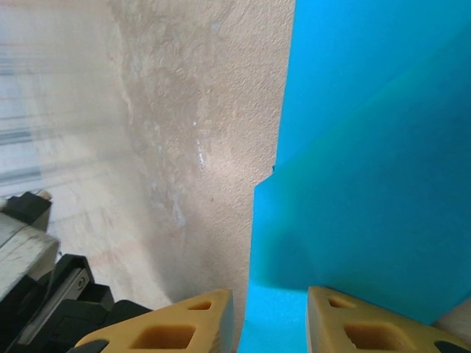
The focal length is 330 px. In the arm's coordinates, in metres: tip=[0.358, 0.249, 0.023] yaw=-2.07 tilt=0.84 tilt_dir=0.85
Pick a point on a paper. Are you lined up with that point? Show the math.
Paper: pixel (407, 151)
Where the gripper would land if it went straight down: (289, 292)
Error right in the image ~ 0.030 m
Error up in the image ~ 0.047 m
Image right, in the arm's axes = (cos(yaw), sin(yaw)) = (cos(-2.07), sin(-2.07)) = (-0.479, -0.878)
Image up, in the arm's axes = (-sin(yaw), cos(yaw)) = (0.878, -0.479)
Move = error right * image right + error up * image up = 0.030 * (-0.479, -0.878) + 0.047 * (0.878, -0.479) = (0.027, -0.049) m
Target = tip + move = (0.358, 0.249) + (0.027, -0.049) = (0.385, 0.200) m
Length of the move = sqrt(0.027**2 + (-0.049)**2) = 0.056 m
Lined up (within 0.02 m)? 0.056 >= 0.02, so no
